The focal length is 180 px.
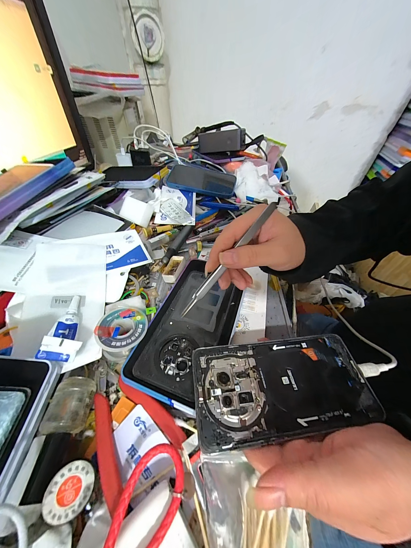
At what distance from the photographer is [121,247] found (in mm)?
301

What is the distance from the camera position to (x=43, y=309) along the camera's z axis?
0.716 ft

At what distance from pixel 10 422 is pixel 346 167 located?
129.4cm

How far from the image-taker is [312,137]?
2.801 feet

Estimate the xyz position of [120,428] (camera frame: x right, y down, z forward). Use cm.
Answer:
(-7.8, 14.2, 16.8)

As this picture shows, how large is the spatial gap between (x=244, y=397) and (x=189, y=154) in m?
0.691

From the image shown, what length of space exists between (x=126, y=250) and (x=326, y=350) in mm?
303

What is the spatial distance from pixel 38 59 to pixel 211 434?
0.585m

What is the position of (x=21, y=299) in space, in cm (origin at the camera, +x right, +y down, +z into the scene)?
(-22.4, 3.1, 22.3)

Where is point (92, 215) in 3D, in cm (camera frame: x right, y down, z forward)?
(-21.1, -10.9, 34.2)

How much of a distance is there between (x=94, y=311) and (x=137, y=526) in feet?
0.621

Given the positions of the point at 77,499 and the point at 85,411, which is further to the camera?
the point at 85,411

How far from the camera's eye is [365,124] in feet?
2.552

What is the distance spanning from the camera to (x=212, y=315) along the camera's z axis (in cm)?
23.3

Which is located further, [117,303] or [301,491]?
[117,303]

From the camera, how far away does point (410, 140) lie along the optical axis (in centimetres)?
67.3

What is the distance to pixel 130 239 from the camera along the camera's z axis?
31.5 cm

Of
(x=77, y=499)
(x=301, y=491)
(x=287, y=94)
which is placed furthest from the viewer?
(x=287, y=94)

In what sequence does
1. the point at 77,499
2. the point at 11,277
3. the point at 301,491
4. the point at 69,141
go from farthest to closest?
1. the point at 69,141
2. the point at 11,277
3. the point at 77,499
4. the point at 301,491

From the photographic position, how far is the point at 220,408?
0.149 meters

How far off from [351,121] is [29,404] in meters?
1.257

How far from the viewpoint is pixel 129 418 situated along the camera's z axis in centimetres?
17.0

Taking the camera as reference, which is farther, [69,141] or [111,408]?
[69,141]
